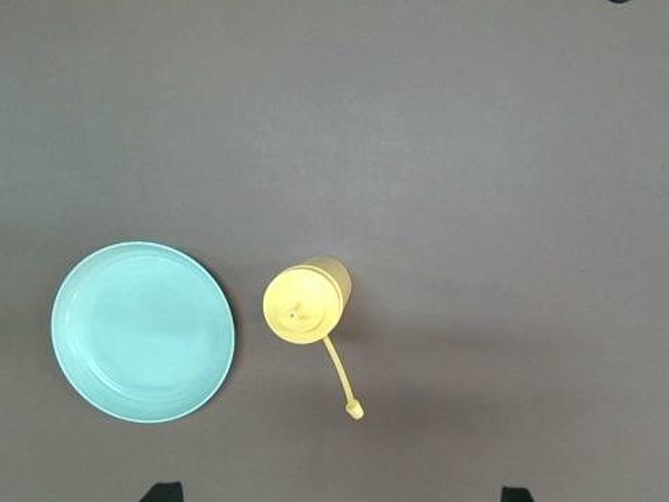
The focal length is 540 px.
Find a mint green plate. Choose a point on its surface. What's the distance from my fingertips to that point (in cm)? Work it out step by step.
Where the fingertips would meet: pixel (346, 500), depth ≈ 16.4 cm
Mint green plate: pixel (142, 321), depth ≈ 59.2 cm
Ahead = object depth − fingertip depth = 59.2 − 16.4 = 42.8 cm
Right of the fingertips ≈ -25.3 cm
Down from the fingertips ≈ -4.0 cm
Straight-line distance = √(ahead² + right² + down²) = √(42.8² + (-25.3)² + (-4.0)²) = 49.9 cm
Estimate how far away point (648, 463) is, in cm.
61.8
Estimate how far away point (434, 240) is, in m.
0.59
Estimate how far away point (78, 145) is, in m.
0.58
